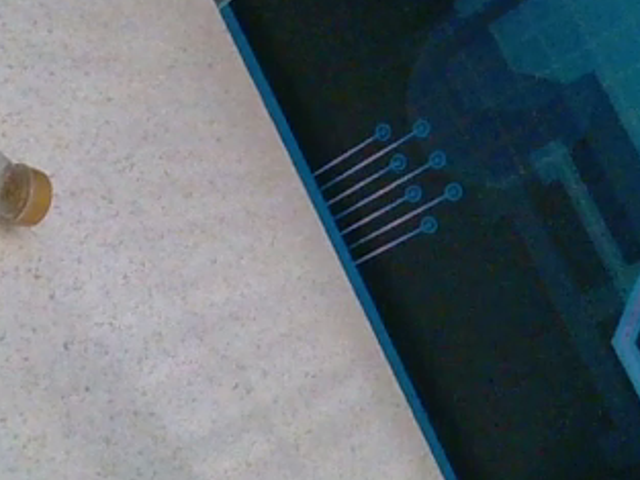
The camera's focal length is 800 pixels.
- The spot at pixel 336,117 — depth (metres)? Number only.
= 0.892
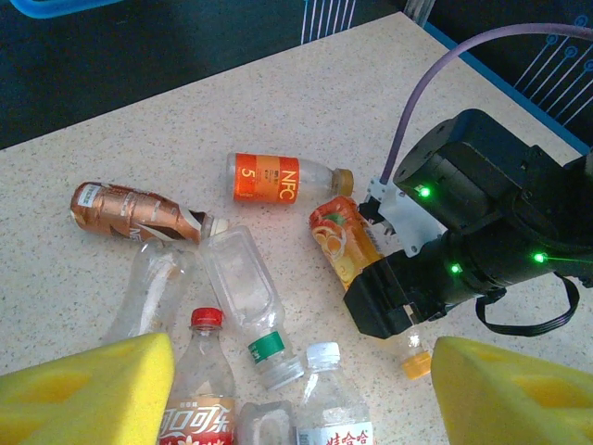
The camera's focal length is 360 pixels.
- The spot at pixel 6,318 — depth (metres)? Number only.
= 0.367
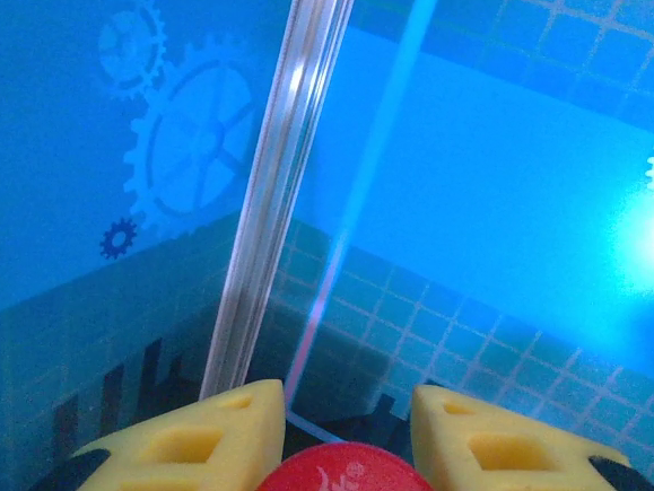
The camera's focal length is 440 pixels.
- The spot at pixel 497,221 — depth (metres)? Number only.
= 0.388
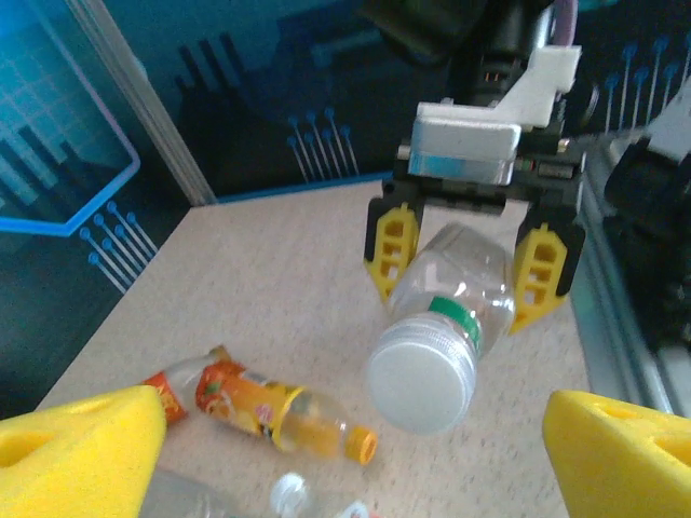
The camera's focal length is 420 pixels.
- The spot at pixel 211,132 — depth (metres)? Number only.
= 0.832
